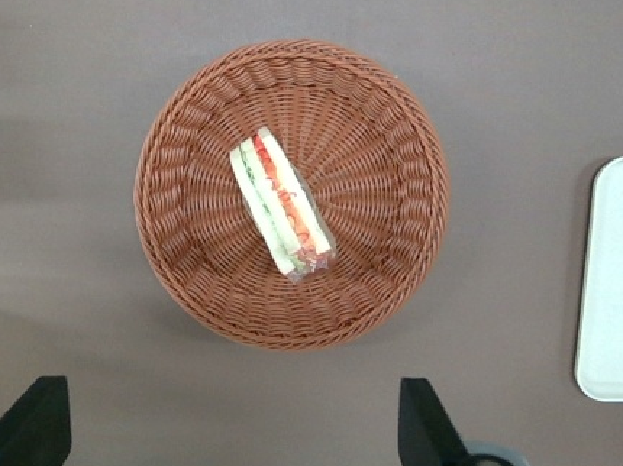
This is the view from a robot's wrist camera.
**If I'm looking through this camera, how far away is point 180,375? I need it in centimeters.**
Roughly 60.7 centimeters.

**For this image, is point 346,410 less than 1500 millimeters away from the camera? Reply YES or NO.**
YES

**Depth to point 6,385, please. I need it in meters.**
Around 0.597 meters.

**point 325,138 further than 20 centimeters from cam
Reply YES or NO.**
YES

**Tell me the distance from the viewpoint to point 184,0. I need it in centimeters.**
Depth: 53.7 centimeters.

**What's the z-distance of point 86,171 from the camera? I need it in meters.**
0.562 meters from the camera.

